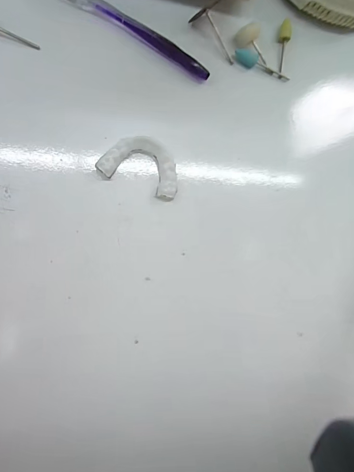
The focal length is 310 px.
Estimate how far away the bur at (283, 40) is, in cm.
26.3
